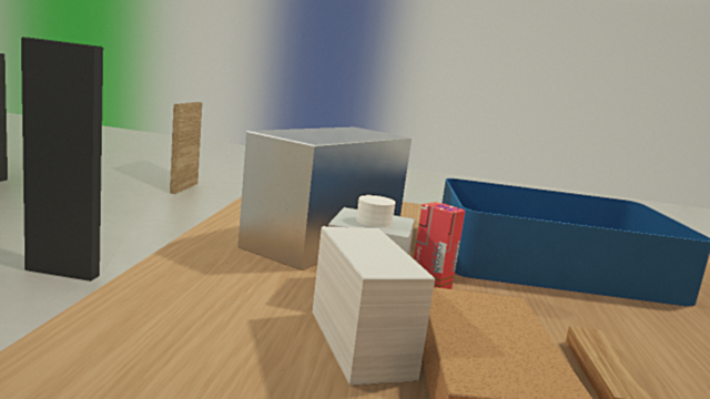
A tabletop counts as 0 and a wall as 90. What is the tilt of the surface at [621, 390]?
Approximately 0 degrees.
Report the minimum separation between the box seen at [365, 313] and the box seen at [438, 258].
Approximately 71 mm.
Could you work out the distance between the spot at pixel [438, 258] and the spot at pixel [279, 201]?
Approximately 157 mm.
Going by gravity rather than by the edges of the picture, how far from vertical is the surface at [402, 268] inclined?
Approximately 90 degrees.
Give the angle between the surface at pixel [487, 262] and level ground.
Approximately 90 degrees.
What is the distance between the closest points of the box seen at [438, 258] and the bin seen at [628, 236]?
Approximately 52 mm.
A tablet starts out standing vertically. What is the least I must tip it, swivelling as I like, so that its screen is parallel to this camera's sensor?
Approximately 13 degrees.
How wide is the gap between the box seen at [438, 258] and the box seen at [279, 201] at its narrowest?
Approximately 91 mm.
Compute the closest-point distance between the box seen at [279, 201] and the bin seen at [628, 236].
Approximately 51 mm.
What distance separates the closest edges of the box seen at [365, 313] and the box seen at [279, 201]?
Approximately 89 mm.
